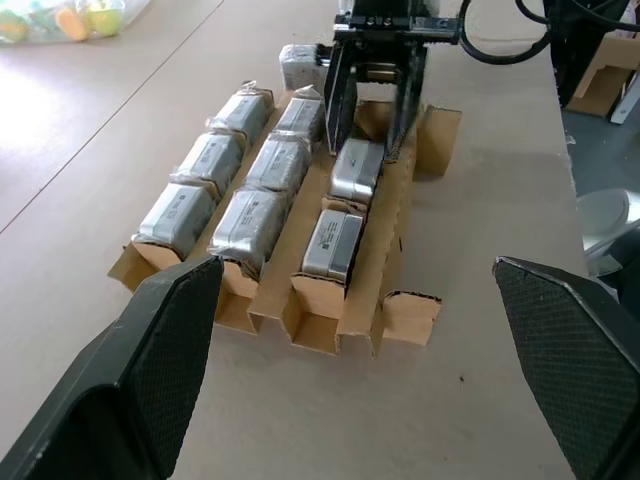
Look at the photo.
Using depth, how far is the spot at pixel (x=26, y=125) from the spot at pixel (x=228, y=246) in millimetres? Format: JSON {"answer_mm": 293}
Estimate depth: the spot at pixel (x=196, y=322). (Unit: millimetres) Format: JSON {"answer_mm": 83}
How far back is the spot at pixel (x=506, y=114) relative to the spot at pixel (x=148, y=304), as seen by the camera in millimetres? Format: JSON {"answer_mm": 245}
